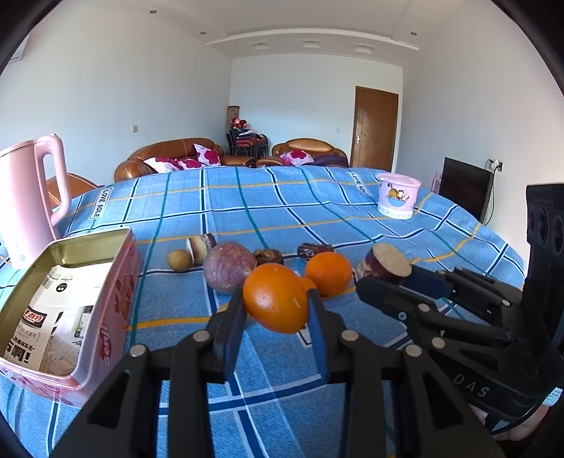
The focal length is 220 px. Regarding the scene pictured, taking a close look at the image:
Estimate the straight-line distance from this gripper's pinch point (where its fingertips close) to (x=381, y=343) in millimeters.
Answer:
102

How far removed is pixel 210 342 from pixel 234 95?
503.9cm

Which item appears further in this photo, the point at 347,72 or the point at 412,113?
the point at 347,72

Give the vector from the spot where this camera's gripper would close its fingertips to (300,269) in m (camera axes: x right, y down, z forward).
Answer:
(0.028, -0.002, 0.112)

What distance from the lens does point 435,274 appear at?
0.122m

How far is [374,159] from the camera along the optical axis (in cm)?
383.7

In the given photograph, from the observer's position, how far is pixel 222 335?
0.079 meters

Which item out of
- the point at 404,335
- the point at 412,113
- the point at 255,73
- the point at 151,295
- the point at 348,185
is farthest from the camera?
the point at 255,73

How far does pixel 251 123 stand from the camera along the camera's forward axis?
13.330 ft

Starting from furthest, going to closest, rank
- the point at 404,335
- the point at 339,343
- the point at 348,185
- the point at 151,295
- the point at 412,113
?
the point at 412,113 → the point at 348,185 → the point at 151,295 → the point at 404,335 → the point at 339,343

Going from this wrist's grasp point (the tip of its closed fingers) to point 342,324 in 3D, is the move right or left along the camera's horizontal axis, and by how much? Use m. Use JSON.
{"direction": "right", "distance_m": 0.030}

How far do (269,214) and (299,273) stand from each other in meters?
0.171

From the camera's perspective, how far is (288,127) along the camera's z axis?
12.882ft

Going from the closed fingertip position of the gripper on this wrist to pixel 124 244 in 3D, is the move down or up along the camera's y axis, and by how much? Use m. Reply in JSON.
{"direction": "up", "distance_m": 0.031}

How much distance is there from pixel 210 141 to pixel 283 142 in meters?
1.522

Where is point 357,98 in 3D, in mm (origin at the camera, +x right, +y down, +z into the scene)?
(1627, -2818, 3352)

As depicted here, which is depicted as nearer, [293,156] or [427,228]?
[427,228]

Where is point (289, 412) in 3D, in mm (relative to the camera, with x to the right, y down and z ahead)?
(8, 106, 102)

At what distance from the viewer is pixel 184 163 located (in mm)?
2367

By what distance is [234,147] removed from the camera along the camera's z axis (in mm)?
3797

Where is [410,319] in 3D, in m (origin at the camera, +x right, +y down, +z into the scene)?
(0.071, 0.042, 0.092)

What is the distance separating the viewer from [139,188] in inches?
15.29

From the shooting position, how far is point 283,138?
4054mm

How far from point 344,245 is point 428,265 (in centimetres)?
12.9

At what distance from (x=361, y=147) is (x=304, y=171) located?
406.0cm

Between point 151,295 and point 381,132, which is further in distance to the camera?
point 381,132

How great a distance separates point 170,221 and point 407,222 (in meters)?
0.462
